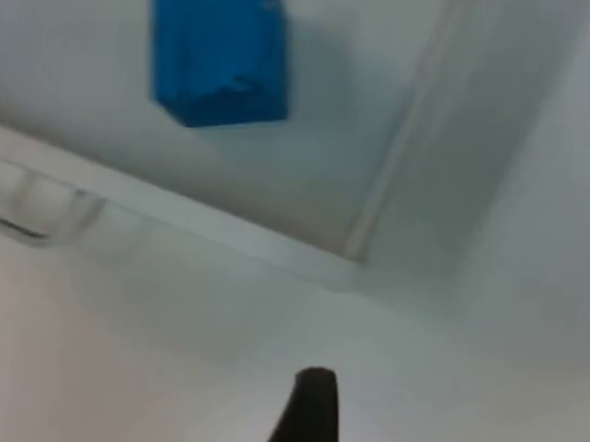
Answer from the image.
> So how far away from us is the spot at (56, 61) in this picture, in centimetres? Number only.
34.2
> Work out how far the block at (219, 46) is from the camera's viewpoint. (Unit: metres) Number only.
0.272
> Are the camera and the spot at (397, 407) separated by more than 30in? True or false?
false
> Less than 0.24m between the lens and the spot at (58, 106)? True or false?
false
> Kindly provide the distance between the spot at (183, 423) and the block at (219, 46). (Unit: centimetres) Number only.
16.2
